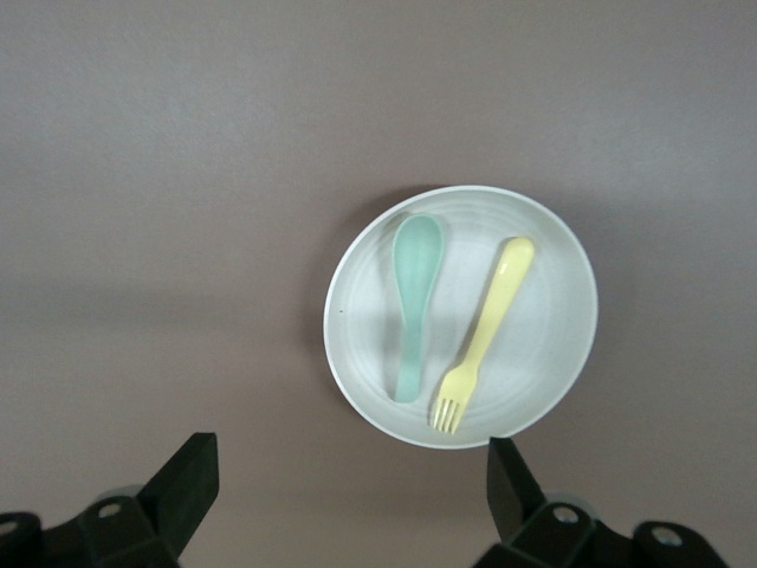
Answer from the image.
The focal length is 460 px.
Starting at the middle of the photo, does the path to the plate at pixel [537, 354] head away from or towards the right border? Answer: towards
If the picture stays fixed, which way must the frame move to put the plate at pixel [537, 354] in the centre, right or left? Answer: right
